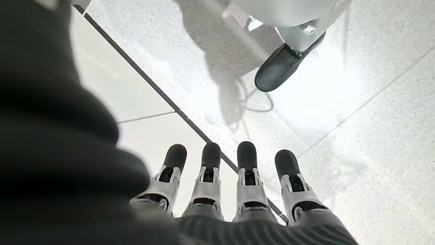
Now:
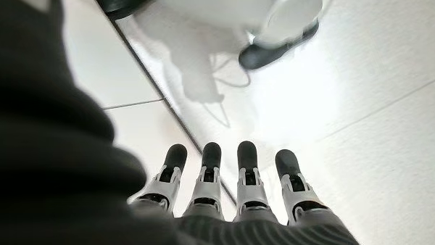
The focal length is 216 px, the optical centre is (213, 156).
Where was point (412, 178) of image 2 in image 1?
out of view
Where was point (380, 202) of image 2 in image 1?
out of view
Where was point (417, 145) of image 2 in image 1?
out of view
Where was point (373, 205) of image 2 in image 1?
[434, 181]
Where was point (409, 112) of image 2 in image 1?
out of view
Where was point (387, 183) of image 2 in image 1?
out of view
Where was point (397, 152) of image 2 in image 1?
out of view
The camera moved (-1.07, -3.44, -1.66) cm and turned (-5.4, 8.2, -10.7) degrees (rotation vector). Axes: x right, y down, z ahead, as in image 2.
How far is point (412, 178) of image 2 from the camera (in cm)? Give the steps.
In image 1: out of view, so can't triangulate
Depth by eye ≈ 50.7 cm
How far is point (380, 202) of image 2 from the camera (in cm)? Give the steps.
In image 1: out of view, so can't triangulate
Depth by eye ≈ 53.7 cm
